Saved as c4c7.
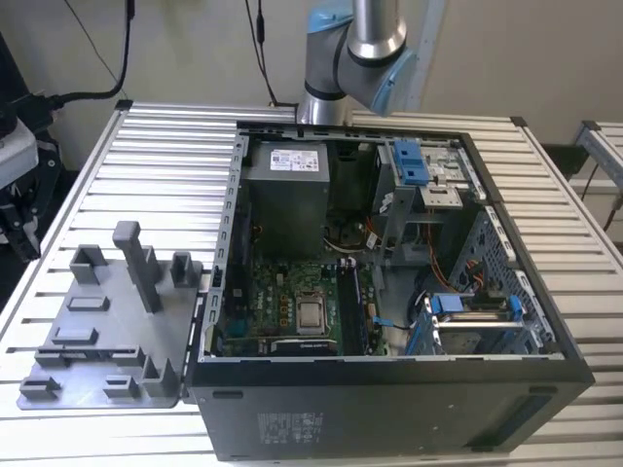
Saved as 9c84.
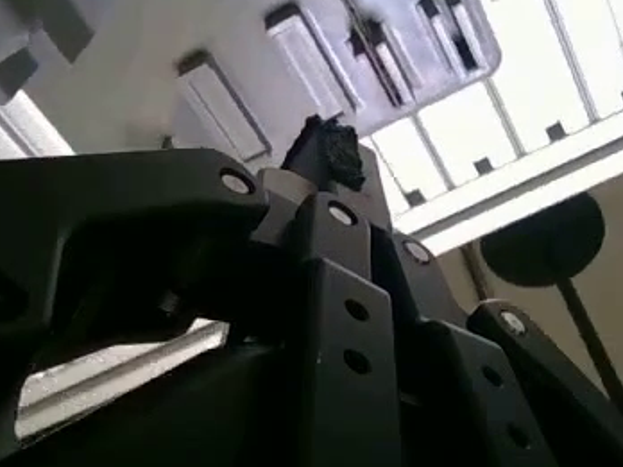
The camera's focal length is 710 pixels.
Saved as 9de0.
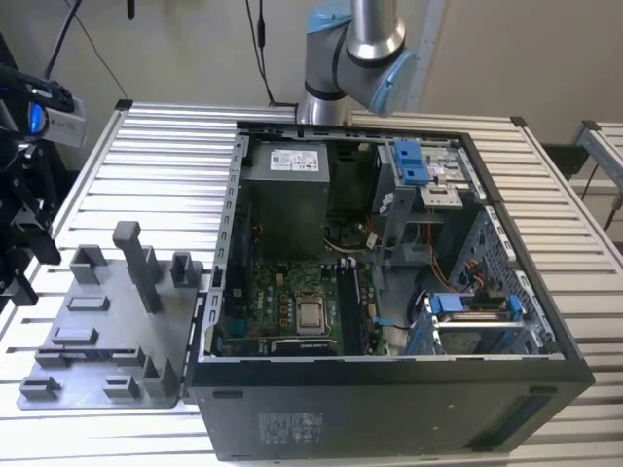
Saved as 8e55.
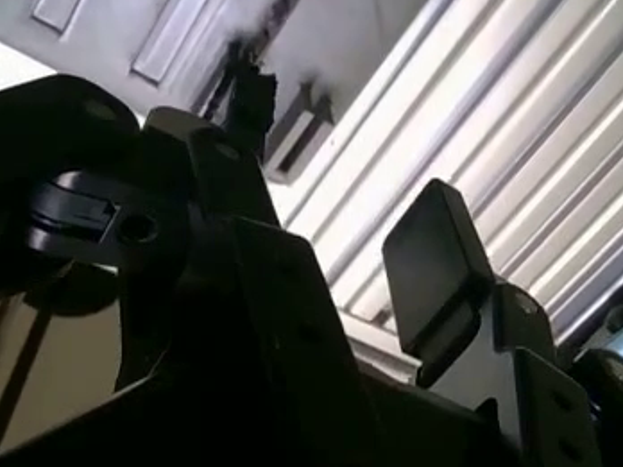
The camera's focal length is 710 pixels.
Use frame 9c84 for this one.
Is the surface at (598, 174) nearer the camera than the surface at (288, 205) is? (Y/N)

N

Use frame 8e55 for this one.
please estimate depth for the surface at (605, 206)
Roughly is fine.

359 millimetres

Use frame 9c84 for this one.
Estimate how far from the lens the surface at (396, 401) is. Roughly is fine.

80 millimetres

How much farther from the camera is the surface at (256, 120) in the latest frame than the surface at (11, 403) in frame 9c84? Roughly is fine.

56 millimetres

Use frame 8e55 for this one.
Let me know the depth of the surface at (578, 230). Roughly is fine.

366 millimetres

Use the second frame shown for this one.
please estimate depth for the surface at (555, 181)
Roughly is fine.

372 millimetres

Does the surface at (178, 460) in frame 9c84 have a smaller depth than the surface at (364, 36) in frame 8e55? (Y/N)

Y

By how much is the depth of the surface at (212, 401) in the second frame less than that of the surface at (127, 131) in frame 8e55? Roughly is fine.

27 millimetres

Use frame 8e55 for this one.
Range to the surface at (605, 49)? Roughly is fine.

309 millimetres

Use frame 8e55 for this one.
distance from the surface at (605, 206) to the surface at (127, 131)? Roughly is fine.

311 millimetres

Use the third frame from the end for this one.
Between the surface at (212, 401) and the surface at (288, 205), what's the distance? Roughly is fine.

52 millimetres

